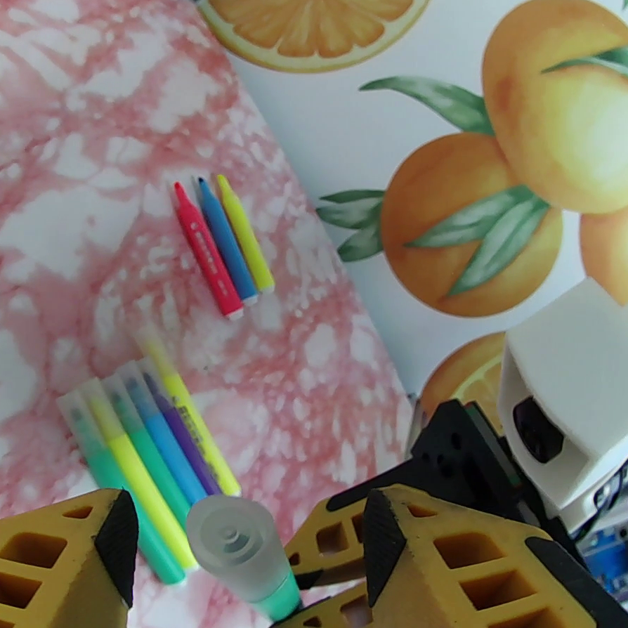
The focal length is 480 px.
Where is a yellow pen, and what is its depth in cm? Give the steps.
Pixel: (251, 251)
Opposite edges: (220, 175), (268, 291)
Size in the image = √((268 - 220)² + (291 - 175)²) = 126 px
Physical size ≈ 12.1 cm
Depth = focal length × physical size / size in the image = 480 × 12.1 / 126 = 46.1 cm
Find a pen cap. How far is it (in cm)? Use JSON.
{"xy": [130, 374], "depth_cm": 27.4}
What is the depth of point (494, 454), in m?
0.14
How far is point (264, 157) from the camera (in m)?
0.57
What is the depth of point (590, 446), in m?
0.07
